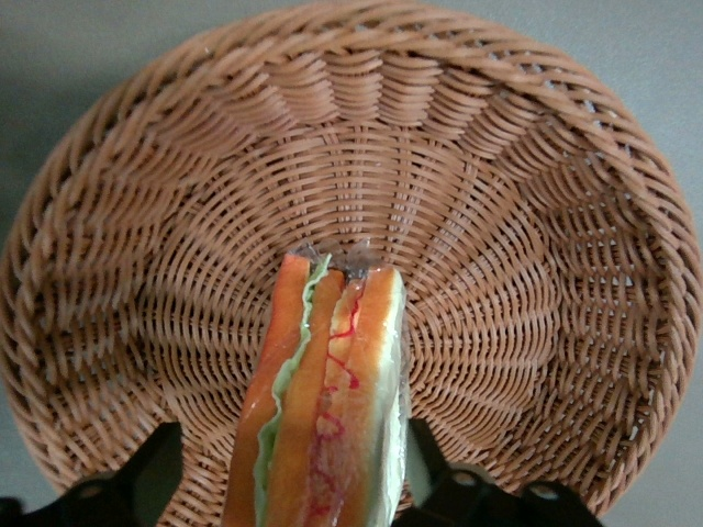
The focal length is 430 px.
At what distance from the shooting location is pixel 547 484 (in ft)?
0.35

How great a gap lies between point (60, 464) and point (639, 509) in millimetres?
358

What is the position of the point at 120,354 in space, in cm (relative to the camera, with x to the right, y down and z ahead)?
(-11.3, 4.1, 20.5)

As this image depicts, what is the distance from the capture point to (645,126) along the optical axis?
20.6 centimetres

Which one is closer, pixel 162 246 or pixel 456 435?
pixel 162 246

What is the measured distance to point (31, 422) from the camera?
0.18 metres

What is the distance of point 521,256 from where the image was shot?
20.6 cm

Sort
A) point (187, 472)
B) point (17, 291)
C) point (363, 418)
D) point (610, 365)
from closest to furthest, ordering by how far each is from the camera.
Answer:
point (363, 418) < point (17, 291) < point (610, 365) < point (187, 472)

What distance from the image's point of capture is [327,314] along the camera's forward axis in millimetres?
164

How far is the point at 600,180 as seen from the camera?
165 mm

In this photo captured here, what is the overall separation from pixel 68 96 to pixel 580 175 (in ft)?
0.71

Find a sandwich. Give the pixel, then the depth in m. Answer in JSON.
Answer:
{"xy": [293, 445], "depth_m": 0.130}

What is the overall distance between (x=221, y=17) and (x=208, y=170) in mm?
64

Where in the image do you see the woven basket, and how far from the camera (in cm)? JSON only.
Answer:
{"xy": [352, 164], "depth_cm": 18.7}

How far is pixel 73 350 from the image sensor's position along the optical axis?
185 millimetres

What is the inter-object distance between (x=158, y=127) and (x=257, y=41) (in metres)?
0.05

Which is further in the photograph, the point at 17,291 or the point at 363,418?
the point at 17,291

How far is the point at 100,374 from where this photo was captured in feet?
0.65

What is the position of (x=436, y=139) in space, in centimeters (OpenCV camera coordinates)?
(3.5, -5.6, 18.3)
